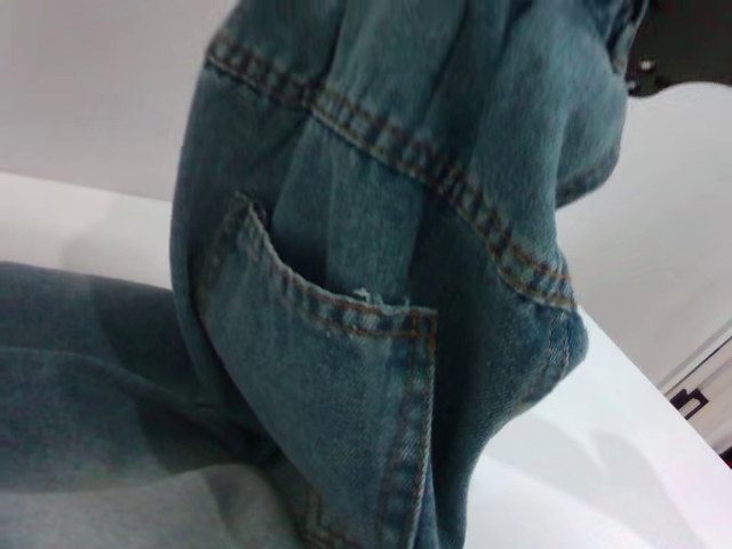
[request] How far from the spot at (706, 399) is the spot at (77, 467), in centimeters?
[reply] 151.5 centimeters
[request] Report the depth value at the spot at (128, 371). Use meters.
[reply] 0.295 meters
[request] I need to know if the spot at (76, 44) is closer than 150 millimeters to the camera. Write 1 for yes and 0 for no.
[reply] 0
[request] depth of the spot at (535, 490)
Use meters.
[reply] 0.391 meters
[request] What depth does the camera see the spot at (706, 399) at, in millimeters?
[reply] 1499 millimeters
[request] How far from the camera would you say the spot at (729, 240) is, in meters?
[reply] 0.770 meters
